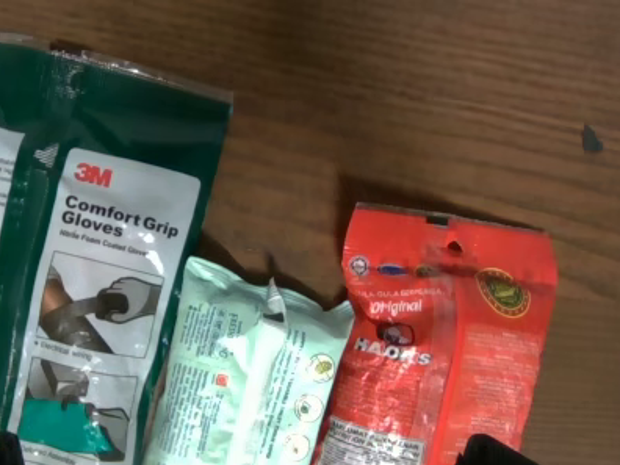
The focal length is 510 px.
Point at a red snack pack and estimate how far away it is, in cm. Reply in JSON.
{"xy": [450, 276], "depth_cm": 23.2}
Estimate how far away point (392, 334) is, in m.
0.23
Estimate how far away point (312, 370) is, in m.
0.23
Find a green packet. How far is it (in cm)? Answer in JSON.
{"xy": [259, 342], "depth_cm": 22.5}
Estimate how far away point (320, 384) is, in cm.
22.8
